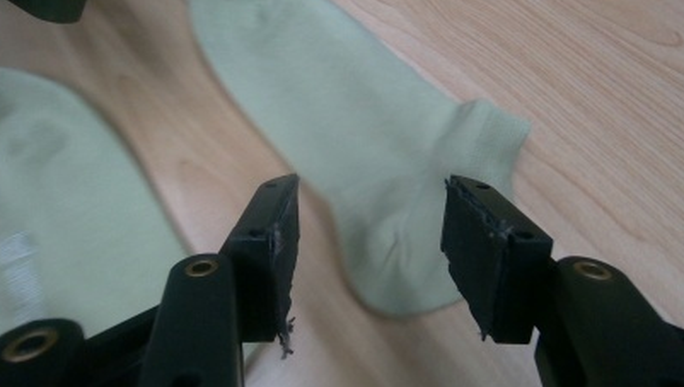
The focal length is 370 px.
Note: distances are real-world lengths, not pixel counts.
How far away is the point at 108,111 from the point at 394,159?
136 mm

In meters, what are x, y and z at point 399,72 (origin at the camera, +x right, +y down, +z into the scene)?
(0.028, -0.058, 0.177)

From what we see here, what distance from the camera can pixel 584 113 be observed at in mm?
170

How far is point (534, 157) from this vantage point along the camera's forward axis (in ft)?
0.536

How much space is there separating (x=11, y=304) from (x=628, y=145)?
262 mm

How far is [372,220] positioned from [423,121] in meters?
0.052

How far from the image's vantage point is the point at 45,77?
178 millimetres

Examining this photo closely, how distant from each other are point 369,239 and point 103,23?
0.581ft

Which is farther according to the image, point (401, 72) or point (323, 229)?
point (401, 72)

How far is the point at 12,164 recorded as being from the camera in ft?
0.533

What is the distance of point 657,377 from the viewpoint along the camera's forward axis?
0.048 m

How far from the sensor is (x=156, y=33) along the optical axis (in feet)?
0.611

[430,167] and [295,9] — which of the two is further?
[295,9]

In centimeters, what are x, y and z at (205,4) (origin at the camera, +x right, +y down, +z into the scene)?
(-7.2, -10.0, 19.2)

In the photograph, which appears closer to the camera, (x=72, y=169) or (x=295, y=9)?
(x=72, y=169)

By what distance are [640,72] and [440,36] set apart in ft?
0.312

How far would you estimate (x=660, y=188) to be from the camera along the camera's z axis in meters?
0.159

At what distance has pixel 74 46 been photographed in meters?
0.184

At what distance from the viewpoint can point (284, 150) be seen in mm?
165

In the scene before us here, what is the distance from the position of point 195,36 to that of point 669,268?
234mm

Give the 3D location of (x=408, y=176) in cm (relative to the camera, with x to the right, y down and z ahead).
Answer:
(2.8, -0.7, 15.9)
